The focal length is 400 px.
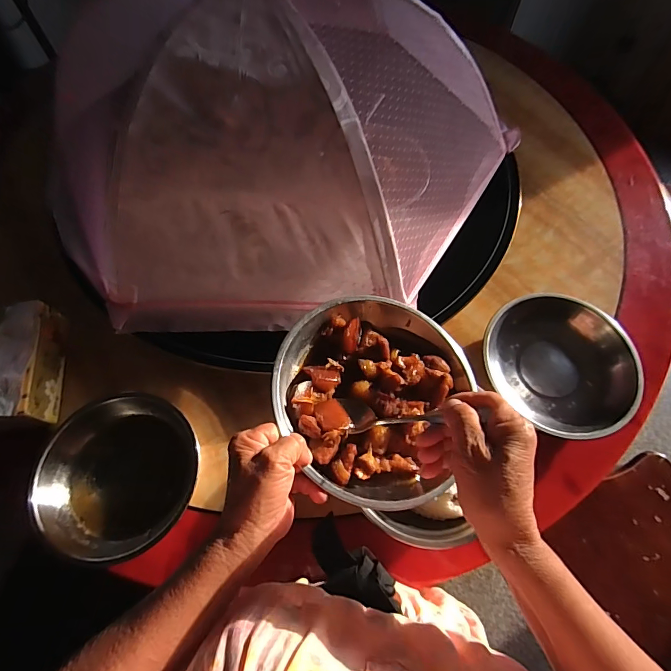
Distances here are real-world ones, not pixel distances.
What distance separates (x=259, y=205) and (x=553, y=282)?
0.481 m

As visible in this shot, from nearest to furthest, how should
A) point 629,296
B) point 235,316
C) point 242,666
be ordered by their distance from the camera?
point 242,666 → point 235,316 → point 629,296

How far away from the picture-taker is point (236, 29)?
0.433m

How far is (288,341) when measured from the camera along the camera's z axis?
1.277 ft

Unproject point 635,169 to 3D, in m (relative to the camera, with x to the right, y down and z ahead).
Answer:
(0.548, -0.303, 0.726)

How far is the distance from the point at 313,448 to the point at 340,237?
266 millimetres

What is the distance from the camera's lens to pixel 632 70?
5.711 ft

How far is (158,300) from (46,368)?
165mm

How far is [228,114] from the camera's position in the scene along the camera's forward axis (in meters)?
0.433

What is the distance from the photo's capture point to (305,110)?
1.414 ft

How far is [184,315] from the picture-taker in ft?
1.790

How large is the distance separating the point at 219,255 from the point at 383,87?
435 mm

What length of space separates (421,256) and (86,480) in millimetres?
539

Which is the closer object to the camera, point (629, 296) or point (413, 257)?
point (413, 257)

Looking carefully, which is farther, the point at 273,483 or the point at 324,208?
the point at 324,208

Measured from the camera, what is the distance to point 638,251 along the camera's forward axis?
0.657m

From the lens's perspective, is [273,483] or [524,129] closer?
[273,483]

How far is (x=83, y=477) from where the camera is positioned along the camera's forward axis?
0.507 metres

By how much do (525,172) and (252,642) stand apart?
0.799 meters

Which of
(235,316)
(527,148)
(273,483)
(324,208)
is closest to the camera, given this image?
(273,483)

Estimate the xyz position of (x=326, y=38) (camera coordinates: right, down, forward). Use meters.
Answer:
(-0.015, -0.514, 0.688)

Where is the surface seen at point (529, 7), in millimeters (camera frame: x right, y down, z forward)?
(844, -1431, 1732)

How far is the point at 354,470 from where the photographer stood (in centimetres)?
36.2
